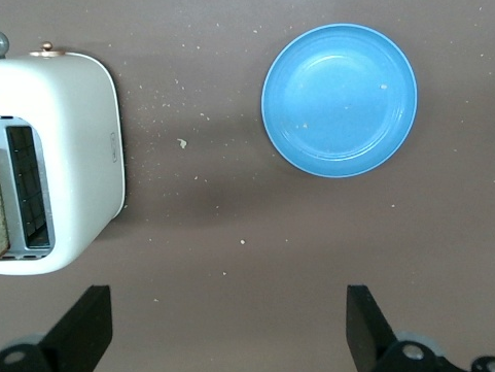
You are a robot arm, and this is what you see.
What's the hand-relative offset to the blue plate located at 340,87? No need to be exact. Right: 0.12 meters; up: 0.10 meters; forward: 0.37 meters
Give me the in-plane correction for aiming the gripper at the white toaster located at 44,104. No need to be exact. Left: 0.19 meters; up: 0.08 meters
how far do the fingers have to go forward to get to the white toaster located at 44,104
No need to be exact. 0.21 meters
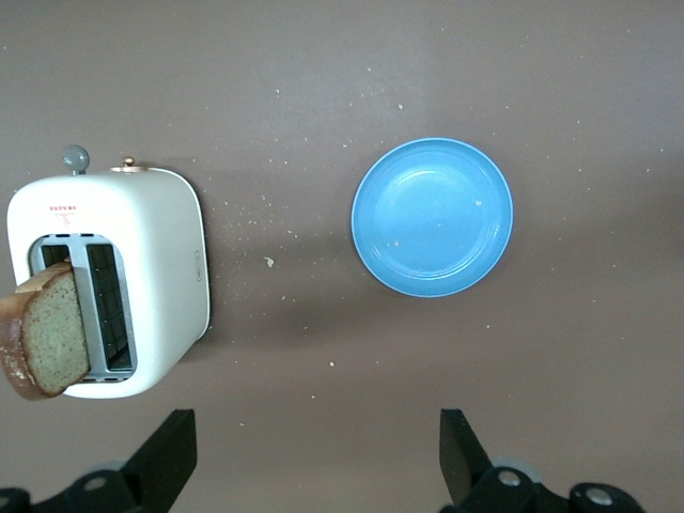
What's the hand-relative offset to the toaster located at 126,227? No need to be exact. Left: 0.19 meters; up: 0.07 meters; forward: 0.22 meters
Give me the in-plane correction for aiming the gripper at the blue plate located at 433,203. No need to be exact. Right: 0.12 meters; up: 0.10 meters
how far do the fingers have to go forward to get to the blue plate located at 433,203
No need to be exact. 0.37 meters
